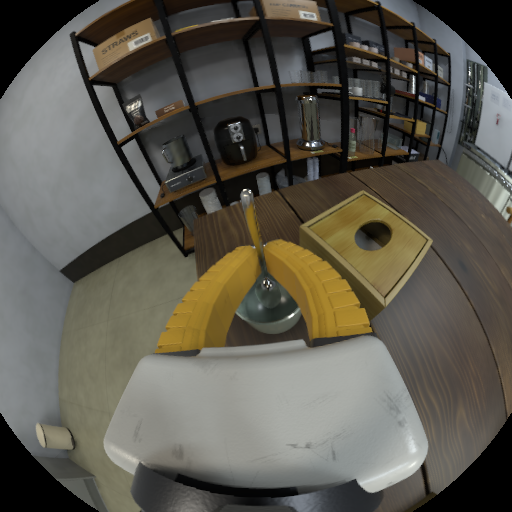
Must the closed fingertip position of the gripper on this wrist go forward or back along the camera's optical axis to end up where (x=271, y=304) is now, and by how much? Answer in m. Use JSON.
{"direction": "forward", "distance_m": 0.022}

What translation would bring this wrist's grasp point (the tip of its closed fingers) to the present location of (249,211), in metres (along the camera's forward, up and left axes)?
(-0.041, 0.033, 0.010)

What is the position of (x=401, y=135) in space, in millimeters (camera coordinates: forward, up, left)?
(1378, 1515, -1829)

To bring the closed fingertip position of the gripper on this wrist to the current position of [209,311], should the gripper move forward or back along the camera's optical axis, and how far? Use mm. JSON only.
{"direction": "back", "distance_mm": 79}

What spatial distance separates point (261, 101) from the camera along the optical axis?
0.97 meters

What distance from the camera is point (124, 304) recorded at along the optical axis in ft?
3.98

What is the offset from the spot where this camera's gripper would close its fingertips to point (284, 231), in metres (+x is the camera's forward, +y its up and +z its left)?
(0.143, 0.044, -0.044)

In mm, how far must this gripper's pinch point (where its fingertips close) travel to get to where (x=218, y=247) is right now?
168

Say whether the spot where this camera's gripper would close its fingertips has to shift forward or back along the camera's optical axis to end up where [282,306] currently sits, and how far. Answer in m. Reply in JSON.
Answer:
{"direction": "forward", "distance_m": 0.057}

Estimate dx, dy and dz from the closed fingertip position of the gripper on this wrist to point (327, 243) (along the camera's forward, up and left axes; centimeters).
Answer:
(2.5, 1.5, -7.5)

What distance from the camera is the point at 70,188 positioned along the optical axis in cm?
89.9

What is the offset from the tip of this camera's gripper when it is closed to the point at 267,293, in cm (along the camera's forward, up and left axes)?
(1.2, -3.7, -0.6)

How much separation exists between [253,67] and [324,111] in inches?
28.41

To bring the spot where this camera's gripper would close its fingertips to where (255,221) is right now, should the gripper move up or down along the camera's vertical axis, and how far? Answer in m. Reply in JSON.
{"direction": "up", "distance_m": 0.027}

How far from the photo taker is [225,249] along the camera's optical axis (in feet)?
1.02

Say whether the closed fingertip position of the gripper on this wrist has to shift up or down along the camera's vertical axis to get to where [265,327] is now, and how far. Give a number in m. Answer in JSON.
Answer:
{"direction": "down", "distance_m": 0.064}

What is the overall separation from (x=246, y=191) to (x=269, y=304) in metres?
0.12

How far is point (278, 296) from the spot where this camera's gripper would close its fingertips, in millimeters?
48

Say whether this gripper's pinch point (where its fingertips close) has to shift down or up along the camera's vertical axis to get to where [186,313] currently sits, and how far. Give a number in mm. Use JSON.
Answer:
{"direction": "down", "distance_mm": 29}
